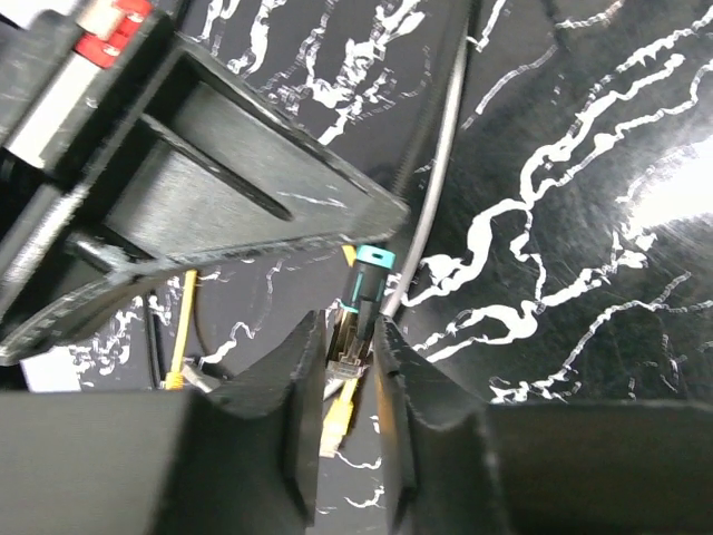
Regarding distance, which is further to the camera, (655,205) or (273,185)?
(655,205)

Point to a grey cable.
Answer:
(440, 157)

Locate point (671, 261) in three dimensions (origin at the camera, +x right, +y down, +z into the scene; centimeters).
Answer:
(13.2, -0.4, 18.1)

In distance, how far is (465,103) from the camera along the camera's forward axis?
22.8 centimetres

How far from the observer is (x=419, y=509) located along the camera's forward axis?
6.2cm

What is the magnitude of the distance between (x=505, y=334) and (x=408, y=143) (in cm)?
11.9

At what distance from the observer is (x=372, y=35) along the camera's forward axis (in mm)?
259

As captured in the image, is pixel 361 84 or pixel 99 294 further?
pixel 361 84

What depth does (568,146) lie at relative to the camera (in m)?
0.201

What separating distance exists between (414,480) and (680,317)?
0.587 feet

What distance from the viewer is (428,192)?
23.9cm

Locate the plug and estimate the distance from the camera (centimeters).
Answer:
(358,299), 13.7 centimeters

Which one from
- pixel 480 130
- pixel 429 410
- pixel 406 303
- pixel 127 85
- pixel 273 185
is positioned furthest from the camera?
pixel 406 303

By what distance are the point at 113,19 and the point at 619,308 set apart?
21.2cm

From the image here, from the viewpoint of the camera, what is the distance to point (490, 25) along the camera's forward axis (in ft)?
0.715

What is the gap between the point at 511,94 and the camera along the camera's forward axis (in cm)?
21.4

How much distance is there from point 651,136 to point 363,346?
0.153 metres

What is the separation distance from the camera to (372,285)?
13.8cm

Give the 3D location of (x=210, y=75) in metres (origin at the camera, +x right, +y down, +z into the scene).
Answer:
(-0.041, -0.055, 0.121)
